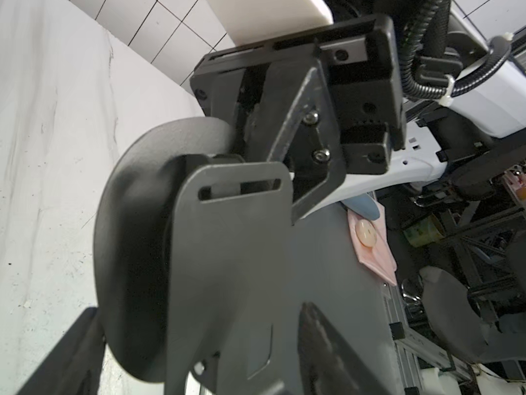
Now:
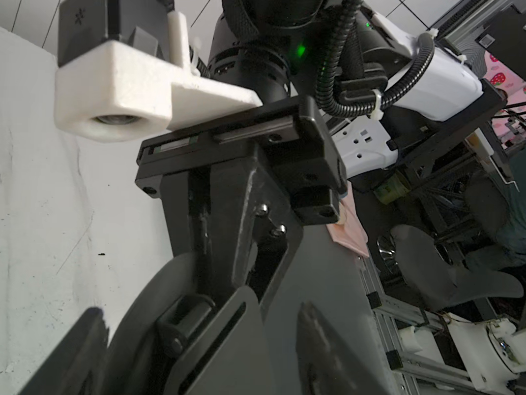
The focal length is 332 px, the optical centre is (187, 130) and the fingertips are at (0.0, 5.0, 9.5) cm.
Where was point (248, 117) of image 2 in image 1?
[317, 32]
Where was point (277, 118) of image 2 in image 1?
[347, 37]
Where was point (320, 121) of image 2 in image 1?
[393, 52]
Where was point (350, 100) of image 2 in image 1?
[424, 79]
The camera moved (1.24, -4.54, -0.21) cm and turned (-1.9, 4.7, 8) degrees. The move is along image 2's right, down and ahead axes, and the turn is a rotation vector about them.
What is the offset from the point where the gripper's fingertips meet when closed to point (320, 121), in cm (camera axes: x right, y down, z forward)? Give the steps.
In image 1: (393, 52)
Lens distortion: small
With the camera's turn undone = (393, 52) rotated by (1.9, -4.7, -8) degrees = (346, 19)
Disparity in y = 19 - 121 = -102 px
Pixels from centre = 19 - 130 = -111 px
Depth = (focal length * move down - pixels from centre * move ahead) / disparity = (332 * (-4.54) - (-111) * (-0.21)) / (-102) = (-1507.28 - 23.31) / (-102) = -1530.59 / (-102) = 15.0 cm
Right of the camera = (x - centre x) * depth / focal length = (320 - 187) * 15.0 / 332 = 6.0 cm
Down from the camera = (y - centre y) * depth / focal length = (121 - 130) * 15.0 / 332 = -0.4 cm
Offset = (right, down, depth) - fingertips = (6.0, -0.4, 15.0) - (0.0, 5.0, 9.5) = (6.0, -5.4, 5.5) cm
Would the fingertips close on that exact spot? no
